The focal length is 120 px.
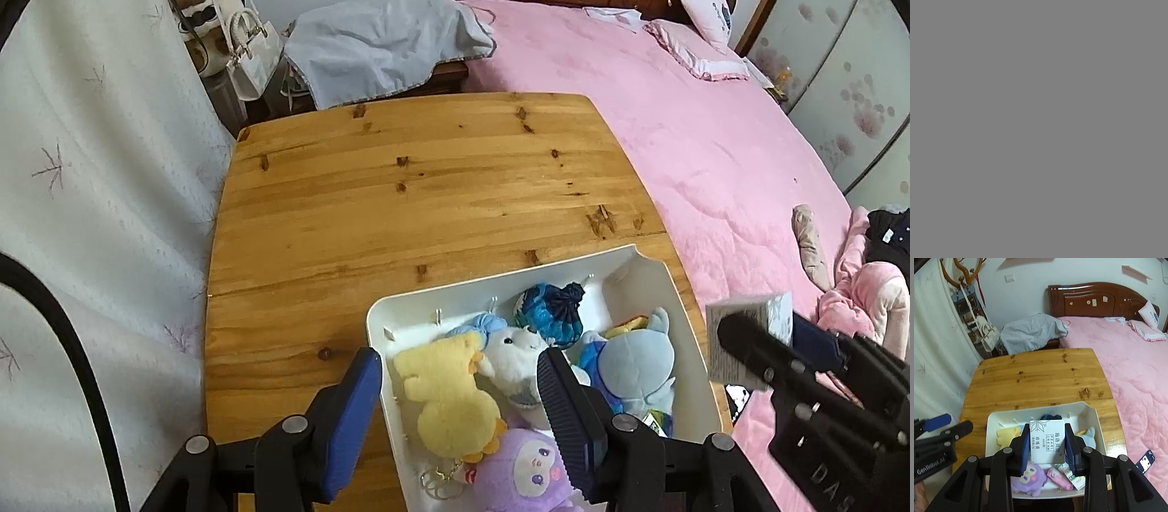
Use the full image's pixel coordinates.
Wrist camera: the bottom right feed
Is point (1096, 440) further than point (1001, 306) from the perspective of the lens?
No

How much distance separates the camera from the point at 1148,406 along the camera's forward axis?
0.466 meters

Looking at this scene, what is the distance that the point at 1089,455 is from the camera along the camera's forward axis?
6.4 cm

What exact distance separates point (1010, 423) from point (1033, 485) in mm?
218

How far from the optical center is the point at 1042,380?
1.644 ft

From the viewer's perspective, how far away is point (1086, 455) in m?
0.065

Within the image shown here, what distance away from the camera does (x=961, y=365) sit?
65.2 cm

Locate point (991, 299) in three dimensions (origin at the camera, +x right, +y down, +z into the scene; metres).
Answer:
(-0.504, -0.874, 0.923)

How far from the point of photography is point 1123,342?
0.821 meters

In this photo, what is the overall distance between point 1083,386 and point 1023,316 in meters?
1.106

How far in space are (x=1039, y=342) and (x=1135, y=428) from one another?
898 millimetres

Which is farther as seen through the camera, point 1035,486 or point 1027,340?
point 1027,340

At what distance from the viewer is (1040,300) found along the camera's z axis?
1.057 m

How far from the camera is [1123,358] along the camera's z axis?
27.54 inches

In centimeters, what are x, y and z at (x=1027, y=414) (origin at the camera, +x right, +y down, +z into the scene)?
(-3.9, 8.8, 35.1)

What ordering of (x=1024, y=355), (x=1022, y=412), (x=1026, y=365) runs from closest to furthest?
(x=1022, y=412)
(x=1026, y=365)
(x=1024, y=355)

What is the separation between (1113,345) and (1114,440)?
0.760 metres
